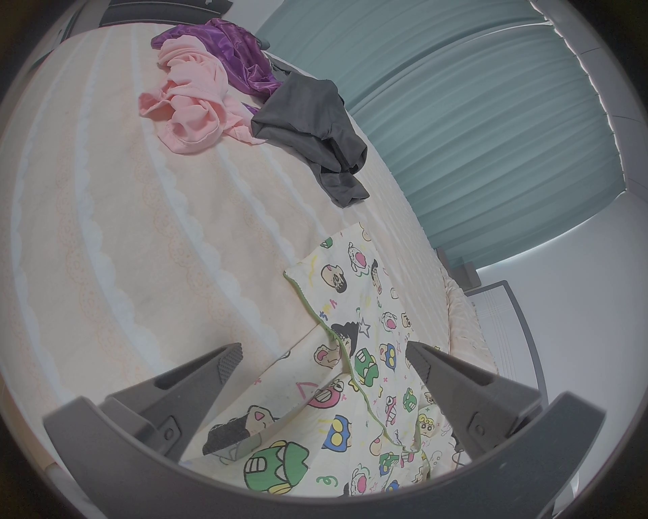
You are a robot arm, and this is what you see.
If you measured from the camera, would the point at [261, 310] or the point at [449, 136] be closer?

point at [261, 310]

Say the depth of the point at [434, 122]. In centimeters, please.

93.5

Which is nearer to the camera, would you say: the point at [355, 108] or the point at [439, 221]?

point at [355, 108]

